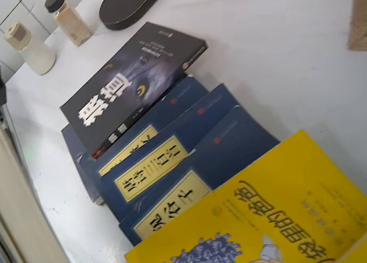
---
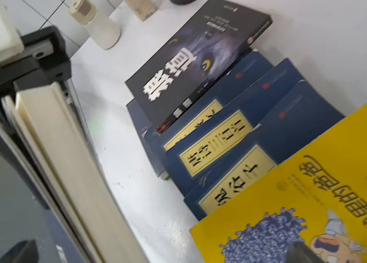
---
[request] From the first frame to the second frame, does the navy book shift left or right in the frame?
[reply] right
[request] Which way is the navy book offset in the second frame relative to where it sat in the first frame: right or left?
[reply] right
